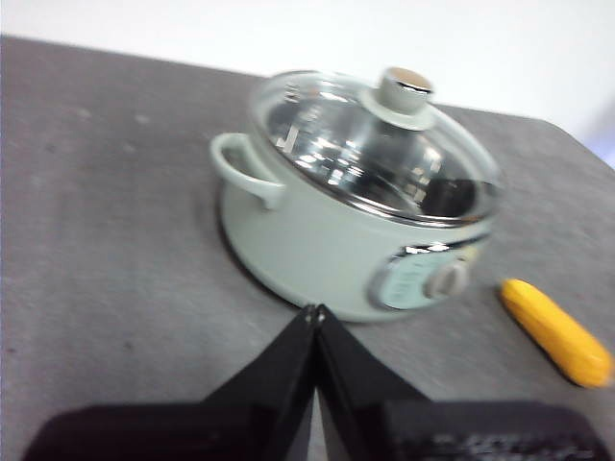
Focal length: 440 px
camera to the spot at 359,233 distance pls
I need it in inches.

12.3 in

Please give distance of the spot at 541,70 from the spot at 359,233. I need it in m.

0.882 m

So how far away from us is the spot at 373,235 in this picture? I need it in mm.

313 mm

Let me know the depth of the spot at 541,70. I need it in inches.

38.2 in

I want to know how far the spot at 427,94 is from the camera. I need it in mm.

351 mm

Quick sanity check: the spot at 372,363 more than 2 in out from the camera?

yes

